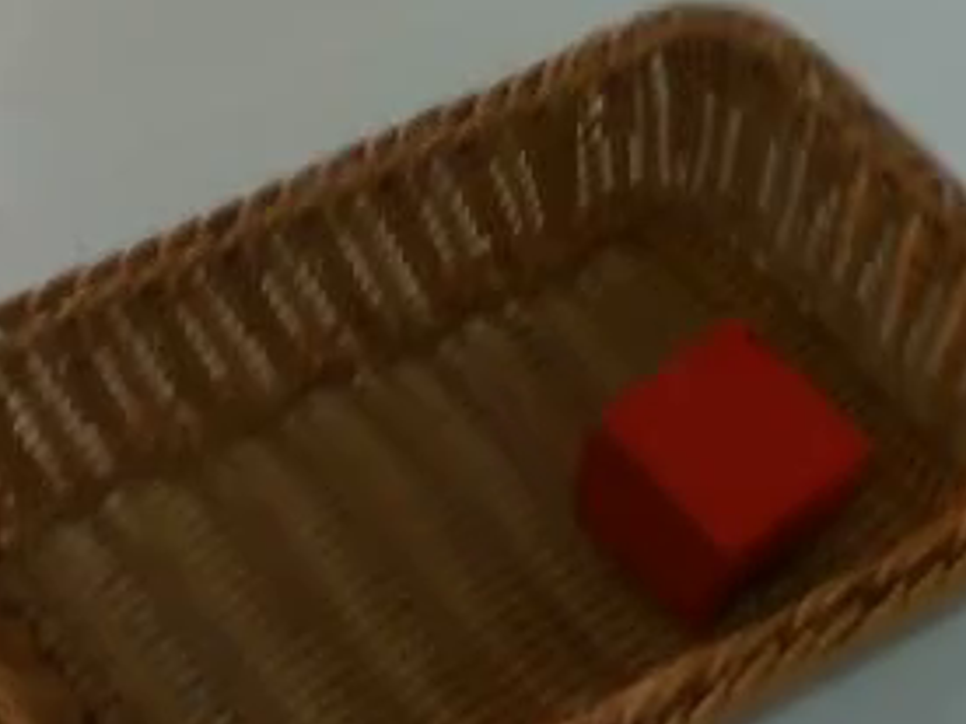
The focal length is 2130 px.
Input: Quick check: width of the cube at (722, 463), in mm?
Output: 67 millimetres
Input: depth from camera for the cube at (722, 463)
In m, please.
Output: 0.513 metres
